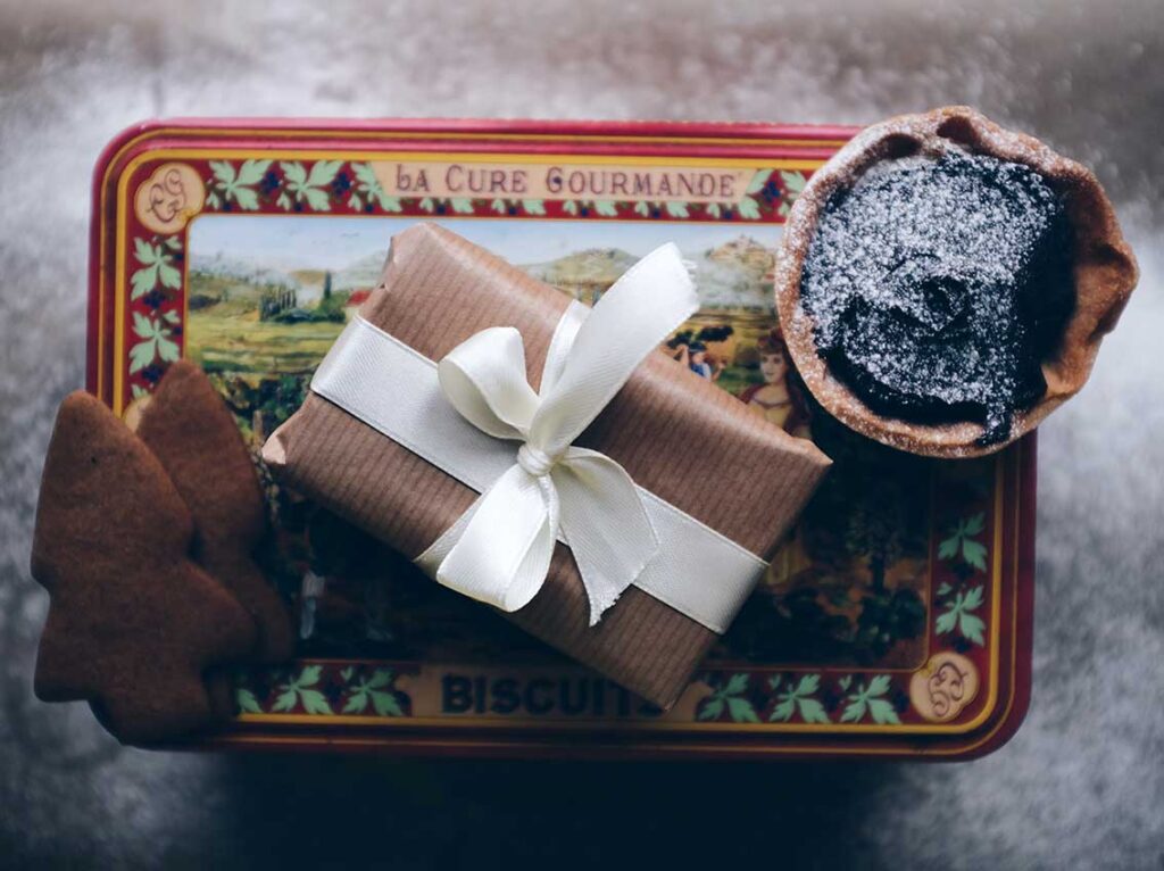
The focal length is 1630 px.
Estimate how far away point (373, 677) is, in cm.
43.8
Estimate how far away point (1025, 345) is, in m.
0.395
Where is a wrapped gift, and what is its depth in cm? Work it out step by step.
Position in the image: (551, 456)
Edges: (342, 340), (762, 573)
Apparent size = sqrt((762 - 342)^2 + (573 - 340)^2) = 480 px
Actual size ≈ 11.6 cm
Distance from the camera = focal length * actual size / apparent size = 1630 * 11.6 / 480 = 39.4 cm
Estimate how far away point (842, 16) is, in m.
0.502
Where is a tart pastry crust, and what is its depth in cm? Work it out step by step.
Position in the image: (1089, 274)
Edges: (779, 312), (1121, 235)
Apparent size = sqrt((1121 - 779)^2 + (312 - 235)^2) = 351 px
Actual size ≈ 8.4 cm
Distance from the camera = focal length * actual size / apparent size = 1630 * 8.4 / 351 = 39.0 cm
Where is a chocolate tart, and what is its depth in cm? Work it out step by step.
Position in the image: (950, 281)
Edges: (792, 357), (1111, 204)
Apparent size = sqrt((1111 - 792)^2 + (357 - 204)^2) = 354 px
Actual size ≈ 8.5 cm
Distance from the camera = focal length * actual size / apparent size = 1630 * 8.5 / 354 = 39.1 cm
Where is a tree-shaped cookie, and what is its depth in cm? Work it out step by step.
Position in the image: (124, 585)
Edges: (75, 392), (161, 738)
Apparent size = sqrt((161 - 75)^2 + (738 - 392)^2) = 357 px
Actual size ≈ 9.2 cm
Distance from the camera = focal length * actual size / apparent size = 1630 * 9.2 / 357 = 42.0 cm
